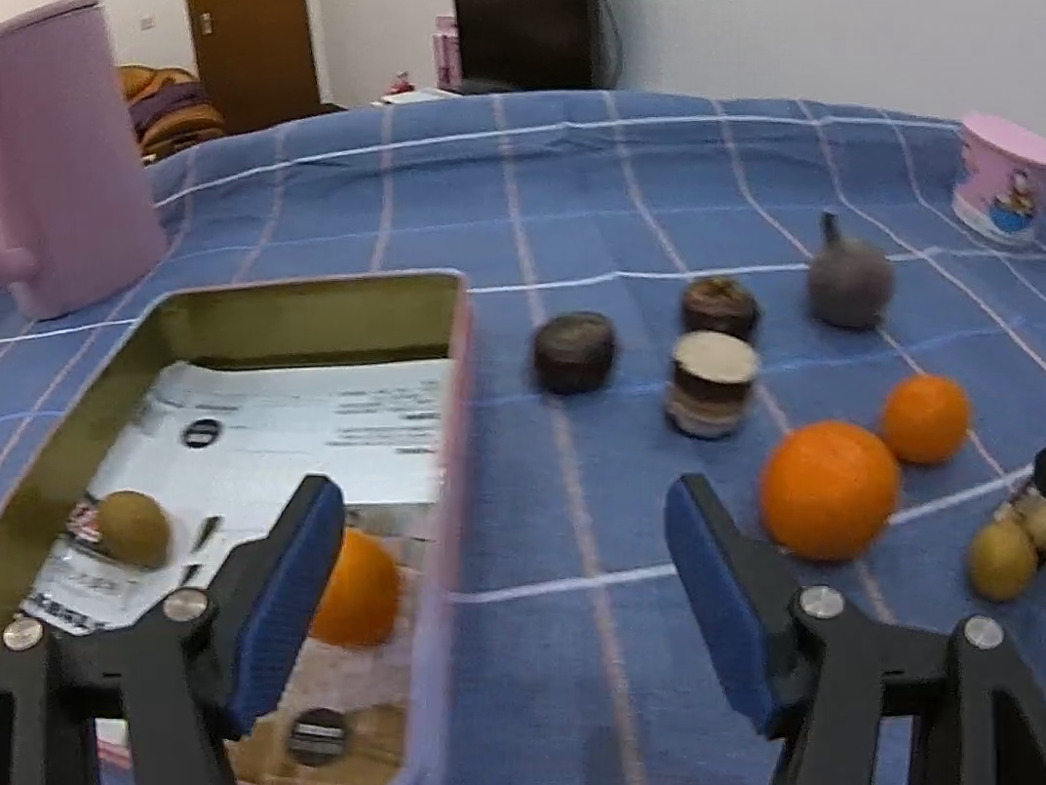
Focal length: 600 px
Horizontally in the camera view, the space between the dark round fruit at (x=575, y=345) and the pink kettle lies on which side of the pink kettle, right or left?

right

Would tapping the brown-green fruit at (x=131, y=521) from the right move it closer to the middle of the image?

no

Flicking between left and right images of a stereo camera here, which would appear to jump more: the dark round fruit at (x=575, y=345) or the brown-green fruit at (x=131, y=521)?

the brown-green fruit

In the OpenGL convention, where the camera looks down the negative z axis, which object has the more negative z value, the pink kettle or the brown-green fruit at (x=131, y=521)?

the pink kettle

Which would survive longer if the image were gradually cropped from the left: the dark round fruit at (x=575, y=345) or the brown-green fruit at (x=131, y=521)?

the dark round fruit

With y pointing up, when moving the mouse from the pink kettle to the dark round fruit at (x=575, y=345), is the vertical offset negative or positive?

negative

